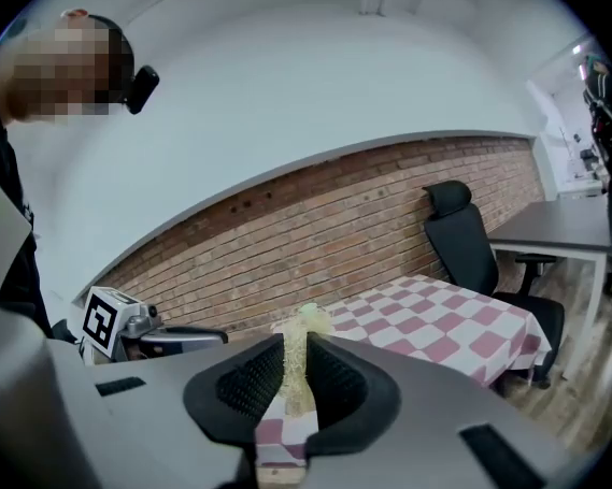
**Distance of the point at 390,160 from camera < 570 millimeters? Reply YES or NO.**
NO.

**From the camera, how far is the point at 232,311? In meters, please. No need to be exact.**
0.81 meters.

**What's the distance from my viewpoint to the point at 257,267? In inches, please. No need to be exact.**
32 inches.

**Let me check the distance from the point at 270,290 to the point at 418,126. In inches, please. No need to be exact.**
46 inches.

